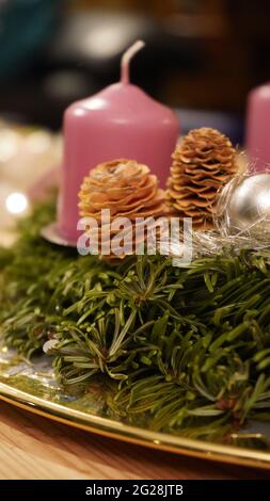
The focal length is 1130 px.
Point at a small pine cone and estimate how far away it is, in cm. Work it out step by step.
Pixel: (200, 175)
Opposite edges: (193, 227), (212, 129)
Apparent size = sqrt((212 - 193)^2 + (227 - 129)^2) = 100 px
Actual size: about 4.1 cm
Depth = focal length * actual size / apparent size = 1130 * 4.1 / 100 = 46.3 cm
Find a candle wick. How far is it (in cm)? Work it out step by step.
Pixel: (128, 59)
Opposite edges: (121, 80), (138, 41)
Apparent size = sqrt((138 - 121)^2 + (80 - 41)^2) = 43 px
Actual size: about 1.9 cm
Depth = focal length * actual size / apparent size = 1130 * 1.9 / 43 = 49.9 cm
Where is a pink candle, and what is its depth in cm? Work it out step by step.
Pixel: (113, 138)
Opposite edges: (58, 225), (143, 44)
Apparent size = sqrt((143 - 58)^2 + (225 - 44)^2) = 200 px
Actual size: about 9.1 cm
Depth = focal length * actual size / apparent size = 1130 * 9.1 / 200 = 51.4 cm
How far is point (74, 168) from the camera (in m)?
0.527
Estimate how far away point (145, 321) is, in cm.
43.5
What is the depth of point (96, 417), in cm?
40.5
